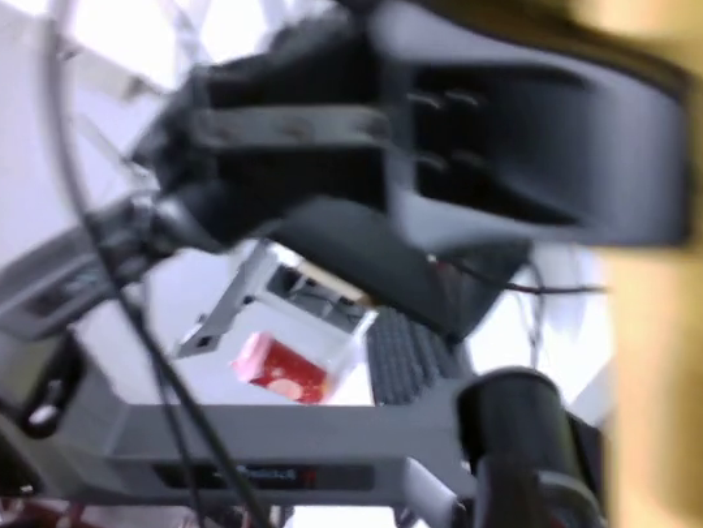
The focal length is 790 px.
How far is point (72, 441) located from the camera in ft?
1.363

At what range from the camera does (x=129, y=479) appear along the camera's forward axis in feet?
1.406

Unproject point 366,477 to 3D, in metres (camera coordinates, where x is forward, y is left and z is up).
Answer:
(0.412, -0.008, -0.113)

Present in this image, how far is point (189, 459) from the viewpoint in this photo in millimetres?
411

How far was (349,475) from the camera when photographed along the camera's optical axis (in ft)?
1.353

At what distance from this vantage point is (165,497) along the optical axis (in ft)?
1.408

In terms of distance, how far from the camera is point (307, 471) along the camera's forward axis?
1.352 ft

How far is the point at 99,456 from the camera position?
0.424m

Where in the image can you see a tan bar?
(675,296)

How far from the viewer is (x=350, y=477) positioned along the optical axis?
41.3 cm
